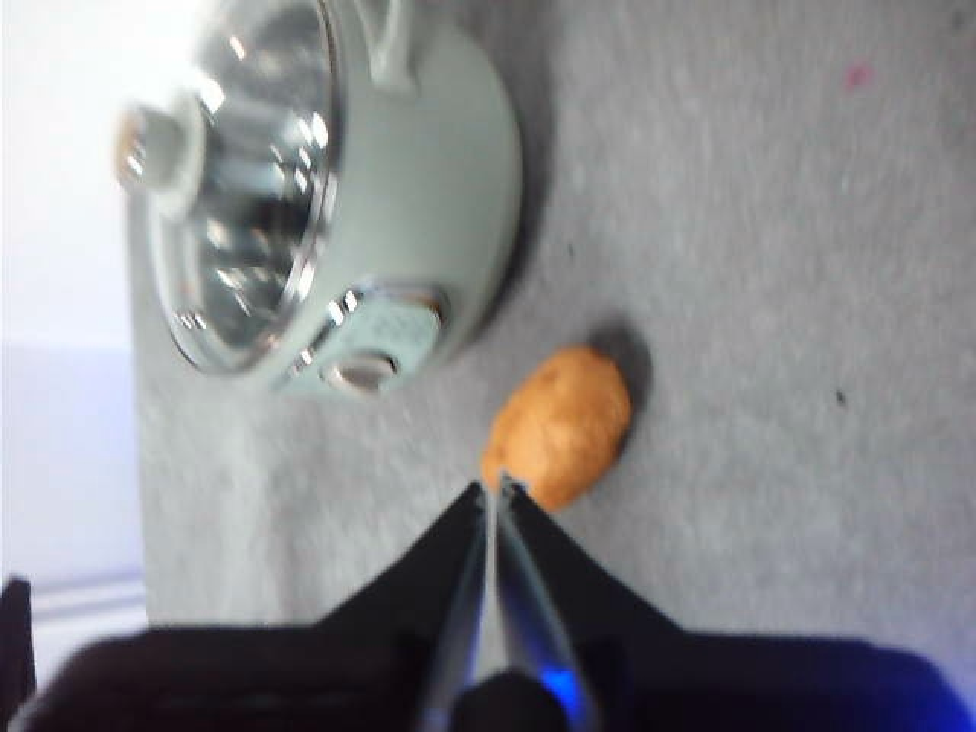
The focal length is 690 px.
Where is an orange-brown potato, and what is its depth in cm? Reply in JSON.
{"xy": [557, 430], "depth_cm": 32.8}
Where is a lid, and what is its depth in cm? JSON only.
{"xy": [199, 176], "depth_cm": 35.7}
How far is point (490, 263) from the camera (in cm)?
39.2
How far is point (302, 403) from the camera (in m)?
0.609
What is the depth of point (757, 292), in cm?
31.1
